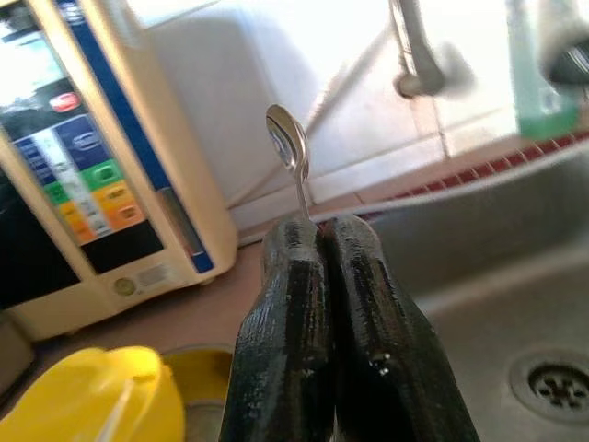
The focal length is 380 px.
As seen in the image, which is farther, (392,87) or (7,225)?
(392,87)

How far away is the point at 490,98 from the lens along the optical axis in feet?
1.572

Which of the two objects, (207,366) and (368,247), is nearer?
(368,247)

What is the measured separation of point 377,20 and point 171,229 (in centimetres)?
33.5

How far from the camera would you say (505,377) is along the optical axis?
1.196 ft

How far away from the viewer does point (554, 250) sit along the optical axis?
44.7 centimetres

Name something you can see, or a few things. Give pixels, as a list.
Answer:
- spoon [288,139]

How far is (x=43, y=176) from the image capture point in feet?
1.015

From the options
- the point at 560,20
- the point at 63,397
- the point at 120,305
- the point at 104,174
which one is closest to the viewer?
the point at 63,397

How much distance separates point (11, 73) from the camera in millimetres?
283

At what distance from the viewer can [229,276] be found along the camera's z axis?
396mm

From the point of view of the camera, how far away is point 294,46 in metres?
0.447

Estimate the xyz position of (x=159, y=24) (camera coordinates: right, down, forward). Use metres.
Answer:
(-0.161, -0.227, 0.435)

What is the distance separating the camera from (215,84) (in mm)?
456

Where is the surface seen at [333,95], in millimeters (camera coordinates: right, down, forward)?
(45, -153, 464)

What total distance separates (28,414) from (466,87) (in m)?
0.529

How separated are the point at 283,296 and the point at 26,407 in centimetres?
22.9

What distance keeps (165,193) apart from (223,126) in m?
0.174
